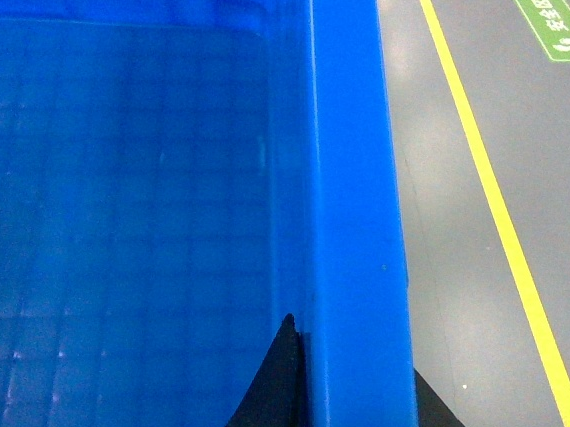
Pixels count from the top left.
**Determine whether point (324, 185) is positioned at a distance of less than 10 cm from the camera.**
yes

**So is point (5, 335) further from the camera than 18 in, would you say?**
no

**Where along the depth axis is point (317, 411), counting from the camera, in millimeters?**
approx. 64 mm

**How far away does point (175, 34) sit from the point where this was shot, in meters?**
approx. 0.271 m

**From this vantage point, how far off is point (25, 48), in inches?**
approx. 10.3 in

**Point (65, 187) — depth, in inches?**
approx. 9.4 in

